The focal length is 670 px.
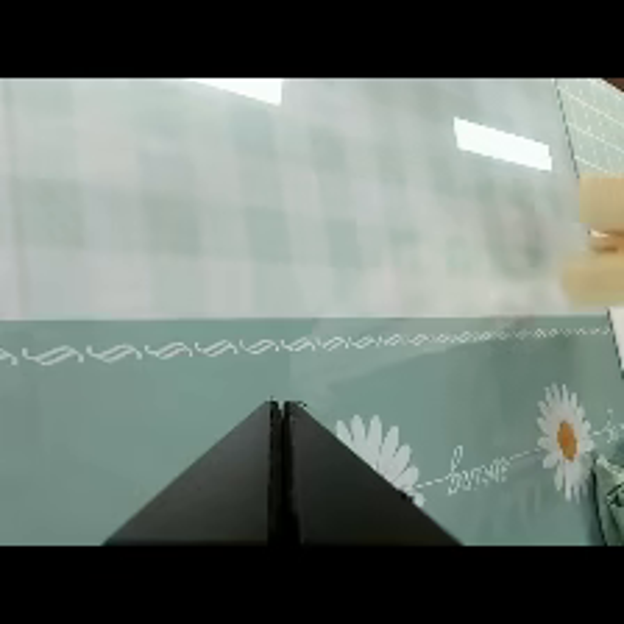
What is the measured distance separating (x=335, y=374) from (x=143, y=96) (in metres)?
0.23

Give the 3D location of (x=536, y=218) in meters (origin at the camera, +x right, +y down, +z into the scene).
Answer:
(0.278, -0.118, 0.759)

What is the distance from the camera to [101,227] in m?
0.38

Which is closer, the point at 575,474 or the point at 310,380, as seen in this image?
the point at 310,380

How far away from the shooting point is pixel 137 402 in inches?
14.53

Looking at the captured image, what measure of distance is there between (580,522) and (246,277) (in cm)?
46.0

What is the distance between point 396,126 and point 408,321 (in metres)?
0.18

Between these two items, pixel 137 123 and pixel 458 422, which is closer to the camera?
pixel 137 123

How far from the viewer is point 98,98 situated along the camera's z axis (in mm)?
396

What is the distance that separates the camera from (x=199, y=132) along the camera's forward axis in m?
0.44

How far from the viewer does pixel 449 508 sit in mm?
535

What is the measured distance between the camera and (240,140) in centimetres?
46.7

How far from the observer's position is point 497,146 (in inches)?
28.84

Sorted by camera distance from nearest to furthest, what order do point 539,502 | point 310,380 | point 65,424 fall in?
point 65,424 < point 310,380 < point 539,502

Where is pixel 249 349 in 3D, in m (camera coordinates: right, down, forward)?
(-0.027, 0.017, 0.431)

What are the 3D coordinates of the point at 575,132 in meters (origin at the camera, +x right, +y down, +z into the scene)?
(0.383, -0.257, 0.901)

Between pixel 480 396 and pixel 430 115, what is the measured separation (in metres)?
0.28

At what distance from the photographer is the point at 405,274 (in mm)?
564

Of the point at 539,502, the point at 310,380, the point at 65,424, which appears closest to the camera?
the point at 65,424

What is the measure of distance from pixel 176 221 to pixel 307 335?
0.402 feet

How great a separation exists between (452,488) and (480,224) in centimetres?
27.2

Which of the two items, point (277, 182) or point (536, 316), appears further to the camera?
point (536, 316)

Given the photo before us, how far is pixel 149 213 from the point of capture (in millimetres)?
402
